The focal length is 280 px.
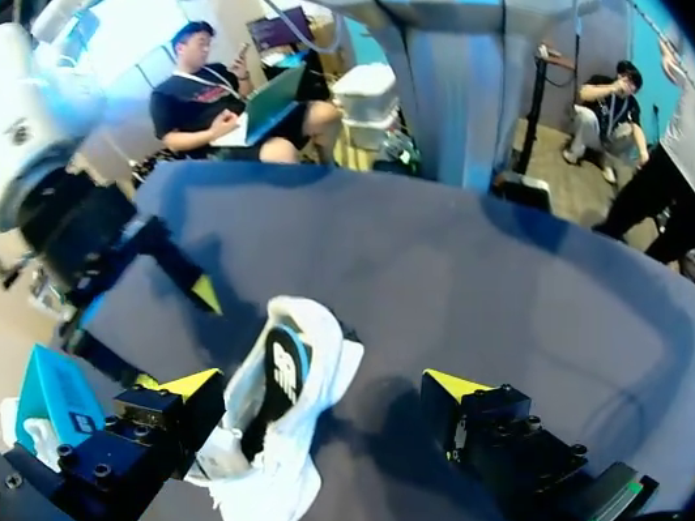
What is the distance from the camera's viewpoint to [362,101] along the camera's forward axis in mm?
1397

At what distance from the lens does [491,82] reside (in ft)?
1.536

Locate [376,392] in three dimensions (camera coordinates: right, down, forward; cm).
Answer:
(3.5, 14.6, 28.3)

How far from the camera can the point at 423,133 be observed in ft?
2.316

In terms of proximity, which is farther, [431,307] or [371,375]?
[431,307]

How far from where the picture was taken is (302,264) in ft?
1.305

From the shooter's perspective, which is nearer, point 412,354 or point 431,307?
point 412,354

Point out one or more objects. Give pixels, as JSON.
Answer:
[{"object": "shoe", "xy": [273, 419]}]

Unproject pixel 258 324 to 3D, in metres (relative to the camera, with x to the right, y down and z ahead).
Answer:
(-0.123, 0.088, 0.360)

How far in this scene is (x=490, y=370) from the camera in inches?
10.46

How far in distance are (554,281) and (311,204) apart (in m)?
0.398

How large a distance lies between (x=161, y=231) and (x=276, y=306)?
4.77 inches

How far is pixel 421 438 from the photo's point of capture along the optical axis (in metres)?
0.244

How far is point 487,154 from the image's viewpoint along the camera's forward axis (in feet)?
2.130

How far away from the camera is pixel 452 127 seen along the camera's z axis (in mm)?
592

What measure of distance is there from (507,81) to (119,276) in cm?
77.6

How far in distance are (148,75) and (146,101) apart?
0.194m

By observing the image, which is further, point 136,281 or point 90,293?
point 136,281
